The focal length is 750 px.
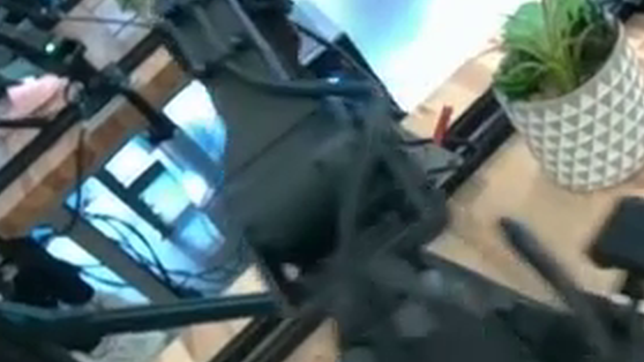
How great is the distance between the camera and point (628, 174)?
0.70 m

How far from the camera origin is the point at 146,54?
1871 mm

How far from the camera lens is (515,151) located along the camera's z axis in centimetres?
84.8

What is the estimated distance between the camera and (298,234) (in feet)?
1.12

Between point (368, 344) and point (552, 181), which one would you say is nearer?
point (368, 344)

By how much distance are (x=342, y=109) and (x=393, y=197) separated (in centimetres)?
6.0

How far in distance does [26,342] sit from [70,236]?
47.09 inches

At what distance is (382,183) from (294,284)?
6.0 cm

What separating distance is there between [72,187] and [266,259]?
5.308ft

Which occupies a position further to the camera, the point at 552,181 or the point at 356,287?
the point at 552,181

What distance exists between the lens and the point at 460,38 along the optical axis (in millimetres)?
2612

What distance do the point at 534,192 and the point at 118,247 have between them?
1311 mm

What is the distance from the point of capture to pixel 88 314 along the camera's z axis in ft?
2.56

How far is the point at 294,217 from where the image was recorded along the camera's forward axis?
13.54 inches

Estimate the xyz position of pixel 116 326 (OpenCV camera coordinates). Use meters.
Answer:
(-0.206, 0.150, 0.790)

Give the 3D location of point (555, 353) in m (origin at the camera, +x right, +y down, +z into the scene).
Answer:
(0.107, 0.079, 0.328)

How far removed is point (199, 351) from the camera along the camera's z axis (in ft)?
3.04

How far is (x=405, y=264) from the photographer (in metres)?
0.32

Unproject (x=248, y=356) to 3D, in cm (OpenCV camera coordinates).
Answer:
(-8.4, 20.3, 87.0)

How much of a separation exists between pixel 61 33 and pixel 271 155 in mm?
1865
